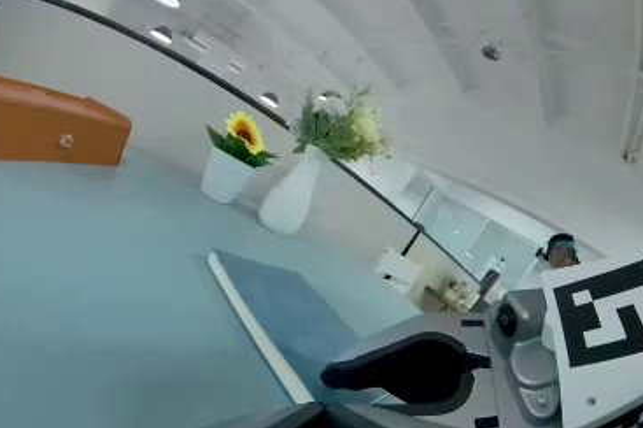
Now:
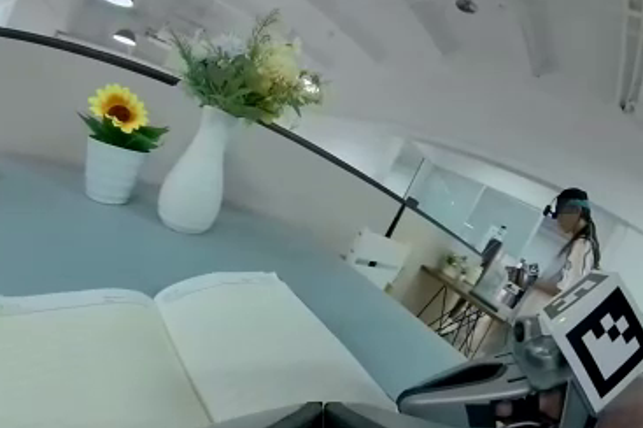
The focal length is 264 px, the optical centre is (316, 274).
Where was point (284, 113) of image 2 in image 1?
[362, 159]
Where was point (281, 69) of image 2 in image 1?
[368, 130]
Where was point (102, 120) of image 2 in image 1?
[229, 137]
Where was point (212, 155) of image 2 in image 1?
[308, 181]
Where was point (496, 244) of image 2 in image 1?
[494, 275]
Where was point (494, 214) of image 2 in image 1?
[495, 247]
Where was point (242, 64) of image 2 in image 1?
[344, 122]
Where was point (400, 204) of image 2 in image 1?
[415, 229]
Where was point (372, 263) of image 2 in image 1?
[388, 277]
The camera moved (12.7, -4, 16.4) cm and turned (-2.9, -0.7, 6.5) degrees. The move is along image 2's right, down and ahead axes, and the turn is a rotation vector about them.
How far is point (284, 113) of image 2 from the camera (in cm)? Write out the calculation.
In image 1: (362, 159)
Lens distortion: too large to triangulate
Estimated depth: about 38.1 cm
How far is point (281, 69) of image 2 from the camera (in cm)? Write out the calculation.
In image 1: (368, 130)
Lens distortion: too large to triangulate
Estimated depth: about 33.2 cm
